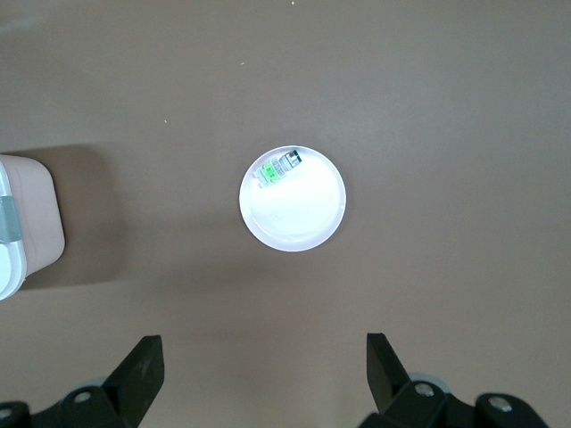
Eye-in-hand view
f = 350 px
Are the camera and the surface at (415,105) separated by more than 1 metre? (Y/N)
N

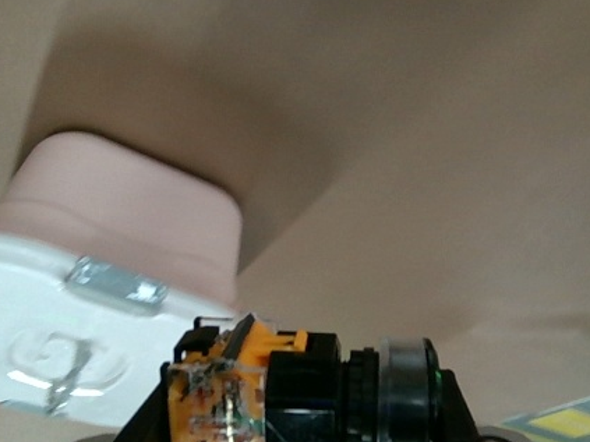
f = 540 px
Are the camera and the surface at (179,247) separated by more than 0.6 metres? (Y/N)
N

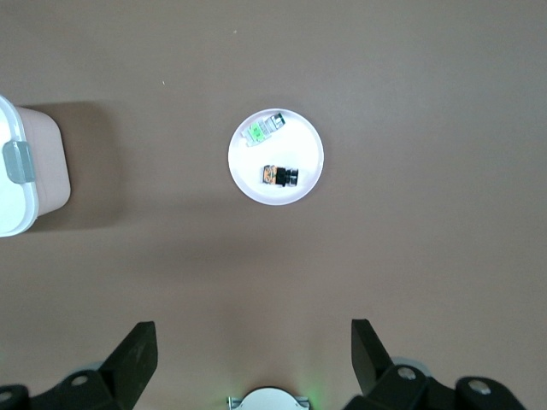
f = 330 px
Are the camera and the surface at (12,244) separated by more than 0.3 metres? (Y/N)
Y

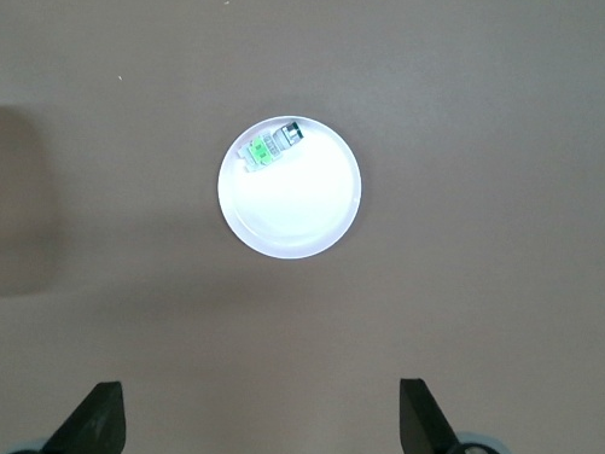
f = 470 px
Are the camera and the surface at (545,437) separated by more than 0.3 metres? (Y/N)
Y

